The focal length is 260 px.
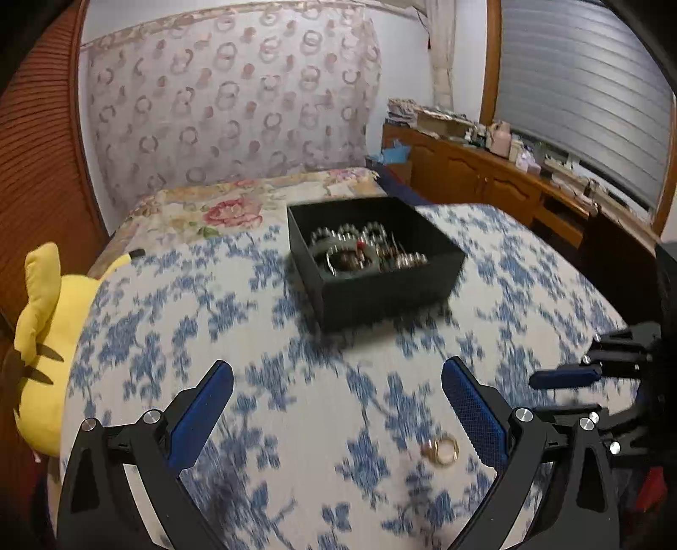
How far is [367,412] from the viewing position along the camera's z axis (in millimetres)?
157

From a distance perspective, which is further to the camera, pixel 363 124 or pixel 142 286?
pixel 363 124

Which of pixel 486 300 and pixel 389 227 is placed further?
pixel 389 227

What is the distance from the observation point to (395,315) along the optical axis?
0.716 feet

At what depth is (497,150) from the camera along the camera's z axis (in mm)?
1275

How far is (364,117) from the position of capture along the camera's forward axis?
1.823 metres

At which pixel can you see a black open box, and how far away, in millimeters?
[383, 271], 175 millimeters

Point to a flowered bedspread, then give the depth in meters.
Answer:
(236, 203), 1.047 meters

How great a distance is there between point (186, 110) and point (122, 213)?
3.142 ft

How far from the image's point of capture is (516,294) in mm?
249

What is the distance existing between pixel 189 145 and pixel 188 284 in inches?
73.15

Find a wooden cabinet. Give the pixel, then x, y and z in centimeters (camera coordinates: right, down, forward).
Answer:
(490,181), at (87.3, -61.4, 122.3)

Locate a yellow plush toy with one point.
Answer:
(42, 339)

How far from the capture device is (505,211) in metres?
1.190

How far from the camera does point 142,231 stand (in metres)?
0.802

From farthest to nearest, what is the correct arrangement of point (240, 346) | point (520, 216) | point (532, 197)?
point (520, 216) > point (532, 197) > point (240, 346)

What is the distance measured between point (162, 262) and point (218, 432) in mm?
229

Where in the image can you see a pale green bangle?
[334, 254]

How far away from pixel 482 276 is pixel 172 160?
206.5cm

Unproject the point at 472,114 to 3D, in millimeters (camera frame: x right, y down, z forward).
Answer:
(1048, -1357, 1500)

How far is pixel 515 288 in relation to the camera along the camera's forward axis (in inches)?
10.11

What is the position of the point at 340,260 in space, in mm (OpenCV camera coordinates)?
(2, -27, 259)

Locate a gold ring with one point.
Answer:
(442,451)
